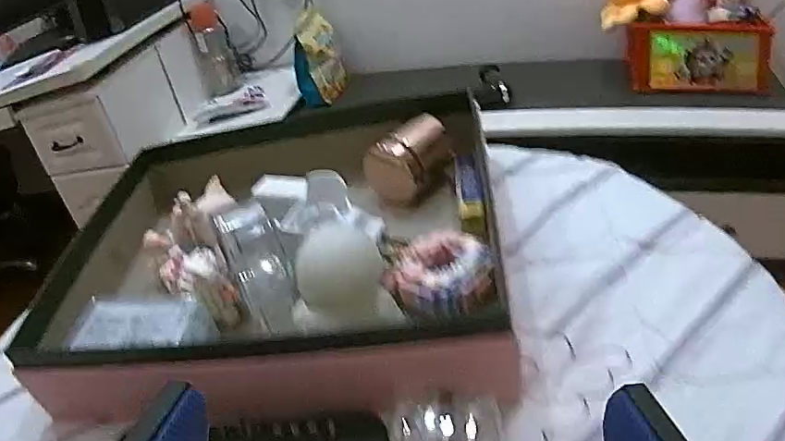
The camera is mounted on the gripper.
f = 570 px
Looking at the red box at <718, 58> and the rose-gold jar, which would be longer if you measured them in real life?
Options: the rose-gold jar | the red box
the red box
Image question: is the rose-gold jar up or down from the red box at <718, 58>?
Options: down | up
down
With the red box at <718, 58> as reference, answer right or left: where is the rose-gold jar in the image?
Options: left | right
left
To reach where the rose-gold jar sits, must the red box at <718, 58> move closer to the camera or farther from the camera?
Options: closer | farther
closer
